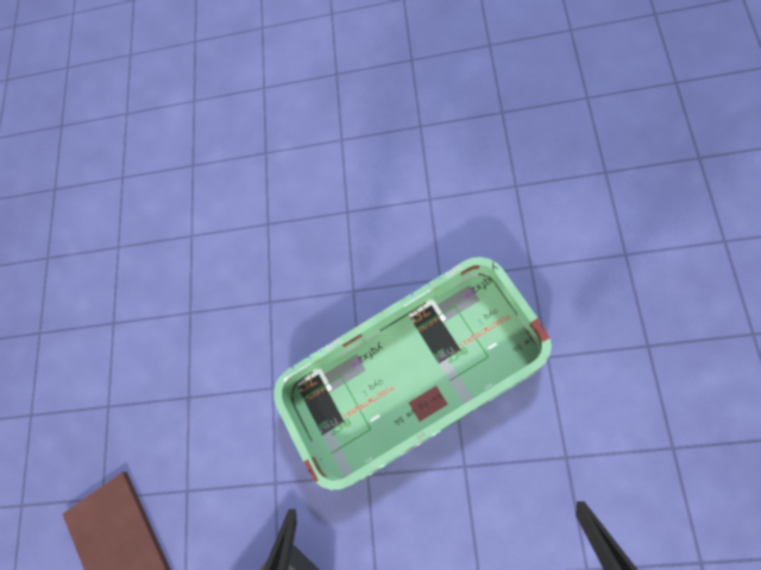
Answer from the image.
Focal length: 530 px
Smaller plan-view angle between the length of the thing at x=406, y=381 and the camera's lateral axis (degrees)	30
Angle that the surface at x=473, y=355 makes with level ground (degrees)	0
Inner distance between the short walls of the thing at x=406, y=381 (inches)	4
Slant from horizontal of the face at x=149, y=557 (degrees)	0
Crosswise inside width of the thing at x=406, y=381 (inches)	2
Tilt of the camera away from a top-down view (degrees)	19
